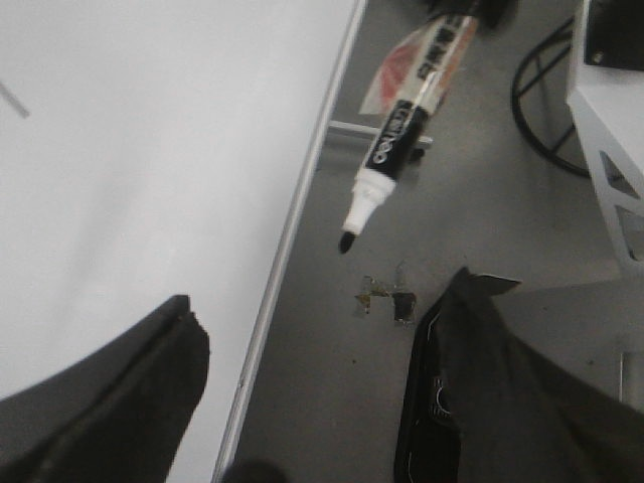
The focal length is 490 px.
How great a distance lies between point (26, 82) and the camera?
0.987ft

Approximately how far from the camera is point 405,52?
197mm

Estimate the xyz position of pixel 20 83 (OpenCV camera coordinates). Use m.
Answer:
(-0.181, -0.082, 0.298)

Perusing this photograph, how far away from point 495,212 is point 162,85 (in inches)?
41.06

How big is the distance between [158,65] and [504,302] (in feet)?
2.250

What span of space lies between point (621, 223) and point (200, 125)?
44.7 cm

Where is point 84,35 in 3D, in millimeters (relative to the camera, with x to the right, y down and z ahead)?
(-157, -121, 328)

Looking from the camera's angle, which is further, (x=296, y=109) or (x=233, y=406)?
(x=296, y=109)

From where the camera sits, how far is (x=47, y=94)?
0.310 m

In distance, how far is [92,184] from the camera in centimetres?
33.2

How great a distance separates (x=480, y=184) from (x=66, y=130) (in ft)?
3.686

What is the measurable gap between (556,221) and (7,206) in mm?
1217

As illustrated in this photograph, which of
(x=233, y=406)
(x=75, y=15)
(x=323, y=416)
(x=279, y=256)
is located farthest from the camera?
(x=323, y=416)

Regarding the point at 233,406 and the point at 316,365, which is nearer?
the point at 233,406

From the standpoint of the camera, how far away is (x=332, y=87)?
1.729 ft

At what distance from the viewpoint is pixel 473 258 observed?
120.4 centimetres

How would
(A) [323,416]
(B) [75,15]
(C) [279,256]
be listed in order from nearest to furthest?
1. (B) [75,15]
2. (C) [279,256]
3. (A) [323,416]

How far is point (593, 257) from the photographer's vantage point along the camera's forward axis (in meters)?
1.193

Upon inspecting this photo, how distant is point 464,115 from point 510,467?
1.383 metres

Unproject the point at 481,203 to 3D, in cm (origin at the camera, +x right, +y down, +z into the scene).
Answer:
(40.5, -3.9, 126.3)

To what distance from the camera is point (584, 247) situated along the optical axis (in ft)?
3.952

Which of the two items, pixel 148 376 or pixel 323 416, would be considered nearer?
pixel 148 376

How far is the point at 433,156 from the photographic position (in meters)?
1.321
